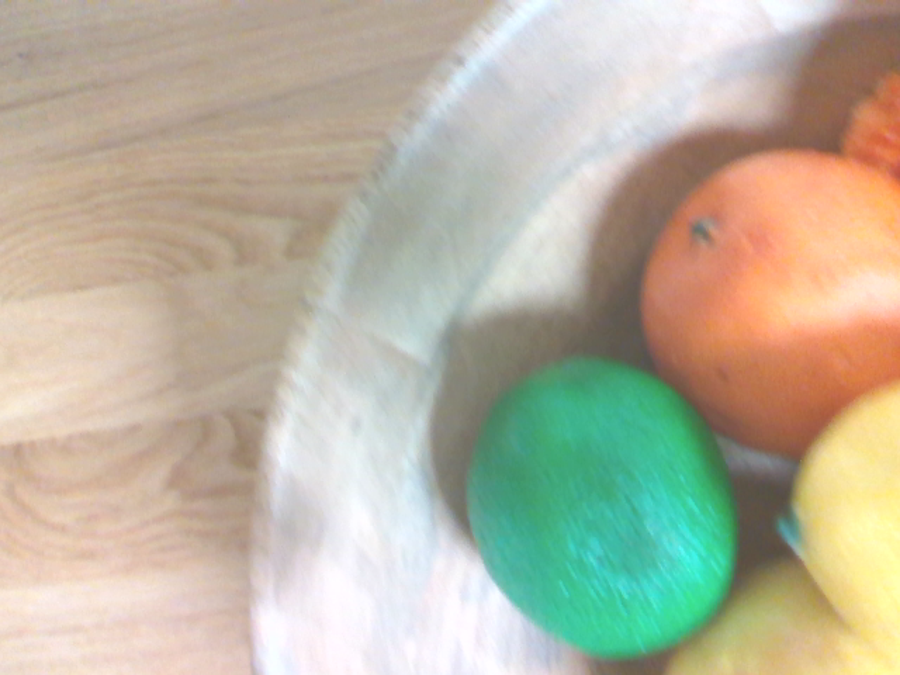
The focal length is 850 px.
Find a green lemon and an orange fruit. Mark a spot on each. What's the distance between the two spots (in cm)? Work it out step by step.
Green lemon: pixel (605, 521), depth ~ 18.4 cm
Orange fruit: pixel (769, 296), depth ~ 19.0 cm
Gap across the image ~ 6.1 cm
Depth gap = 19.0 - 18.4 = 0.6 cm
Distance = sqrt(gap across the image**2 + depth gap**2) = sqrt(6.1**2 + 0.6**2) = 6.1 cm
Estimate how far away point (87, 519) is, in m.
0.300
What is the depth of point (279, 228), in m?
0.306
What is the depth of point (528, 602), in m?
0.195
